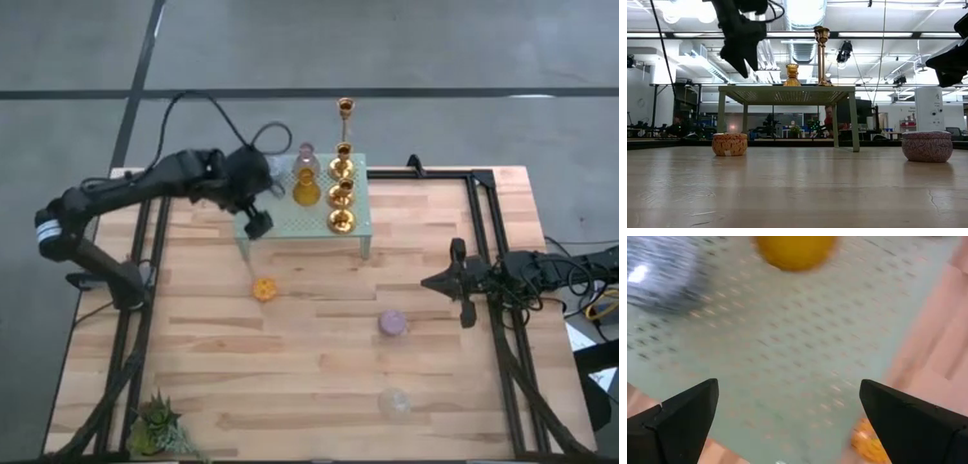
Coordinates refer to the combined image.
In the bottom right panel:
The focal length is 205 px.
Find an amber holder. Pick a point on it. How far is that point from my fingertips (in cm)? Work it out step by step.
Where the fingertips would meet: at (790, 387), depth ≈ 11.0 cm
Amber holder: at (794, 250), depth ≈ 14.8 cm
Ahead = object depth - fingertip depth = 14.8 - 11.0 = 3.8 cm
Right of the fingertips ≈ 0.6 cm
Down from the fingertips ≈ -9.3 cm
Total distance = sqrt(ahead^2 + right^2 + down^2) = sqrt(3.8^2 + 0.6^2 + (-9.3)^2) = 10.1 cm
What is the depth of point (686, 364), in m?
0.16
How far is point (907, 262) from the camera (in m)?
0.16
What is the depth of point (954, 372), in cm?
29.5
